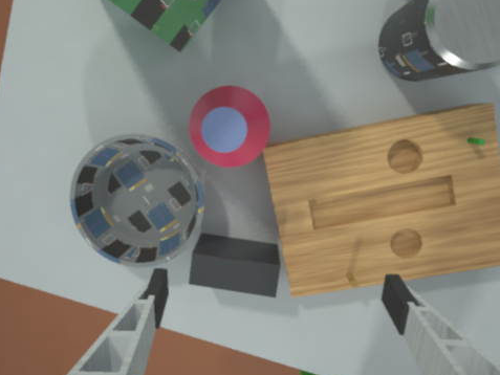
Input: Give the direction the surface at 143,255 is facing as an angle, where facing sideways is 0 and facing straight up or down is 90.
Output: 16 deg
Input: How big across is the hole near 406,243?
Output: 3 centimetres
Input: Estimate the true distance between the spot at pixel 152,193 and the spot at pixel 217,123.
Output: 18 centimetres
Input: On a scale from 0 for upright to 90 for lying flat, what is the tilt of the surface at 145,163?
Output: 90 deg
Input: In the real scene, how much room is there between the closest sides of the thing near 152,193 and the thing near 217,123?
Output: 2 centimetres
